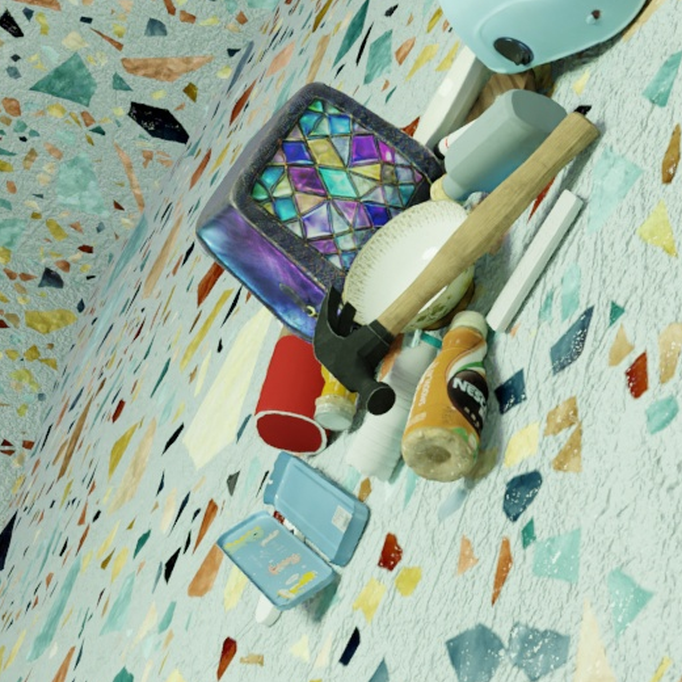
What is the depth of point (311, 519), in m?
1.133
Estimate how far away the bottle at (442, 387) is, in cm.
97.6
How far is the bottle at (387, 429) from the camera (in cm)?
107.7
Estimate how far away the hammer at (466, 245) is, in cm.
102.5
